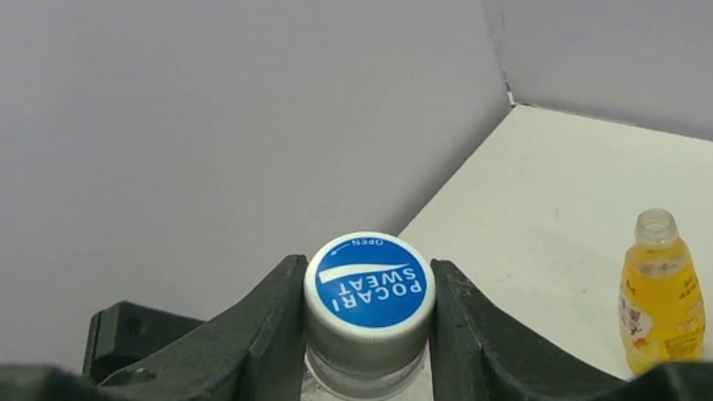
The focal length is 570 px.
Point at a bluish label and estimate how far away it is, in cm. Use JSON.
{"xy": [369, 280], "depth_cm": 12.5}
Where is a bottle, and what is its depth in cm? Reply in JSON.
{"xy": [659, 289], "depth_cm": 46.1}
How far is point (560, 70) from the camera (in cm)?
85.7
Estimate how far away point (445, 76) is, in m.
0.853
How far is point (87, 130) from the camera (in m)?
0.542
